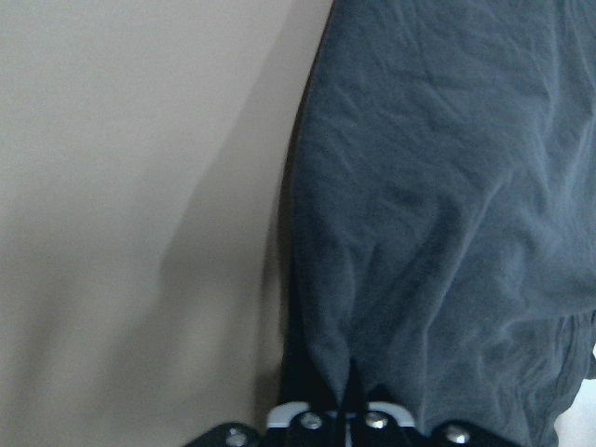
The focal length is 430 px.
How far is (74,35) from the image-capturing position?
4.73 inches

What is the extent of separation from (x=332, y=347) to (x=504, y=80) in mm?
175

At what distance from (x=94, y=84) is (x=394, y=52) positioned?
0.417ft

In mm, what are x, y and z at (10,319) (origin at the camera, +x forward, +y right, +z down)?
(108, -72, 23)

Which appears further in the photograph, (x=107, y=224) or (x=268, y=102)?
(x=268, y=102)

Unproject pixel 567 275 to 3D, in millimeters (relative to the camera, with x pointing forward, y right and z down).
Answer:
(279, 174, 32)

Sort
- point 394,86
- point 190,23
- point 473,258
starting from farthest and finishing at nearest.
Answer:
point 473,258 → point 394,86 → point 190,23

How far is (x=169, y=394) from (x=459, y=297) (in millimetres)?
141

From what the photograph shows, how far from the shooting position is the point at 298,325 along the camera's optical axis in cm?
15.1

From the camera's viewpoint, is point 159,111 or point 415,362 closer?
point 159,111

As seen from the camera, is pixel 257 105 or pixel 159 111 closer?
pixel 159 111

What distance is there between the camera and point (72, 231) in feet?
0.39

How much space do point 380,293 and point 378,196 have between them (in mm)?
40

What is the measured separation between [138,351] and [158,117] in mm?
71

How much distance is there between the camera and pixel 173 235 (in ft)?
0.44

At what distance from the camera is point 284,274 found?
16.2 centimetres

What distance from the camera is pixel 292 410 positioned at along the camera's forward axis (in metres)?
0.12

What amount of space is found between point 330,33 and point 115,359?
0.14 metres

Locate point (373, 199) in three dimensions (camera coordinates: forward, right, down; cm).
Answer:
(17.8, 3.1, -1.1)

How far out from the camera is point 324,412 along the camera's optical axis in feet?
0.39

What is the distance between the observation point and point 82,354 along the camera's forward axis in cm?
11.8

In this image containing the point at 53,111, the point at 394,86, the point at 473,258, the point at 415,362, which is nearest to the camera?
the point at 53,111

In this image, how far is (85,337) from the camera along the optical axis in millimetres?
119
